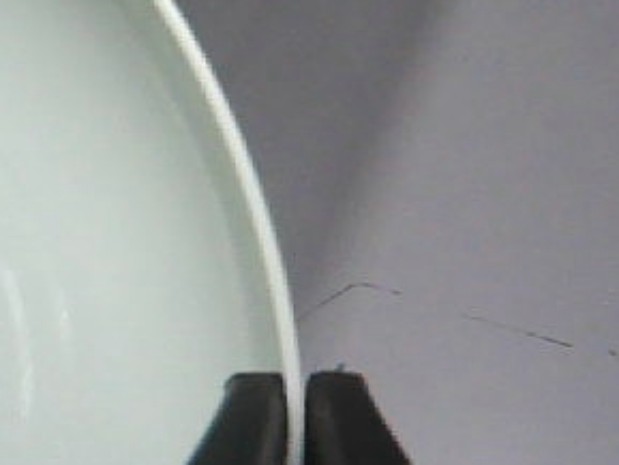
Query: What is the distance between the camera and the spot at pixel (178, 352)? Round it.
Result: 6 inches from the camera.
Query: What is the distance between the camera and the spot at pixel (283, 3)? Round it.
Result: 78 inches from the camera.
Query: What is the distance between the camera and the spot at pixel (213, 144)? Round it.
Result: 5 inches from the camera.
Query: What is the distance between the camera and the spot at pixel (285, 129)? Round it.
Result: 68 inches from the camera.
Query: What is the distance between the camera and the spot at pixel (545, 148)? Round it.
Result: 68 inches from the camera.
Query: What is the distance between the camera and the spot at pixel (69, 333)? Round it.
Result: 6 inches from the camera.
